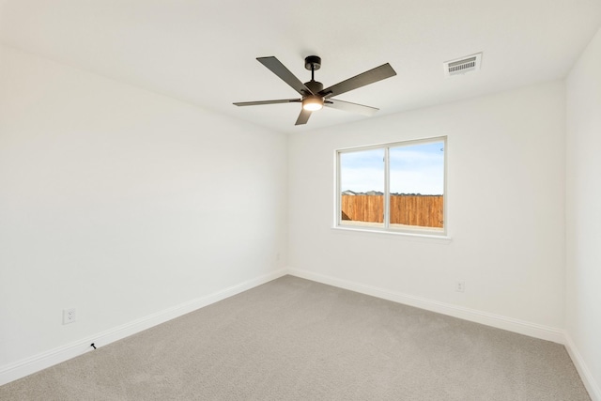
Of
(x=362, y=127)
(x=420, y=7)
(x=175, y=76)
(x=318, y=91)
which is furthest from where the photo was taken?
(x=362, y=127)

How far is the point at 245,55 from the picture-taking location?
2023mm

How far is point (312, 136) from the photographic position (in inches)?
167

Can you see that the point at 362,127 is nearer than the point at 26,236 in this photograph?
No

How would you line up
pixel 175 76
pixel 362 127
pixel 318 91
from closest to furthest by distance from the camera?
pixel 318 91
pixel 175 76
pixel 362 127

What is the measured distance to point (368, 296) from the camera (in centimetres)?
356

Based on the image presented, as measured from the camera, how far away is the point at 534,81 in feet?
8.00

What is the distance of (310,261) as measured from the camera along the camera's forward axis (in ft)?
14.0

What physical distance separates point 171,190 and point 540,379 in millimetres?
3652

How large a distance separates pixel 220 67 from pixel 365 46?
1186 mm

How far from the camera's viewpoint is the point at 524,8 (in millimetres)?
1503

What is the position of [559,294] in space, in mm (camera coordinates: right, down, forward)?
(2404, 872, 2438)

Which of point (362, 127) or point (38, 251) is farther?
point (362, 127)

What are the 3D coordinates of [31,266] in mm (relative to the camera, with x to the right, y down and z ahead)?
(-2083, 509, 2031)

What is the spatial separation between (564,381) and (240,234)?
3.42 m

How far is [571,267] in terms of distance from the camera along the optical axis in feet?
7.41

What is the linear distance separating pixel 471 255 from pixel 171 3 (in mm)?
3410

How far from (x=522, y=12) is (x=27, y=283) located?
384 centimetres

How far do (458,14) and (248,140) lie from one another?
2.83 metres

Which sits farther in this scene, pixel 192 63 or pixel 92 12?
pixel 192 63

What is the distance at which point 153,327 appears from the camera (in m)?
2.71

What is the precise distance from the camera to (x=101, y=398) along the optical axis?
1754mm

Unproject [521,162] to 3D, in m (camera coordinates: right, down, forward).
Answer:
(2.18, -0.37, 2.58)
